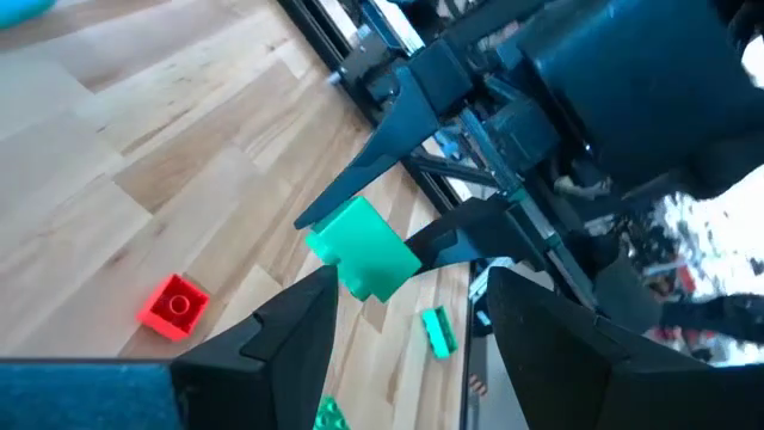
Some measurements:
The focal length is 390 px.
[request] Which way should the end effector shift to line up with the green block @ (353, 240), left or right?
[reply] left
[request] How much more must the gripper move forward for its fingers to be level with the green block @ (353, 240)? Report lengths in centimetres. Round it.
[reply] 5
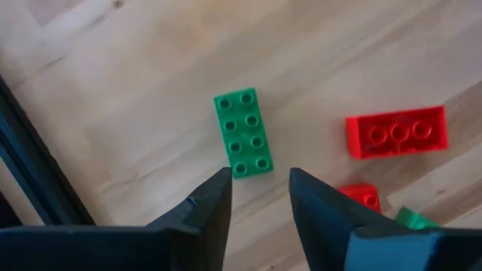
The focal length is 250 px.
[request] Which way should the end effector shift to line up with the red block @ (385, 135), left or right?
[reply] right
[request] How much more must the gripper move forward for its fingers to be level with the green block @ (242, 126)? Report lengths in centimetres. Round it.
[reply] 7
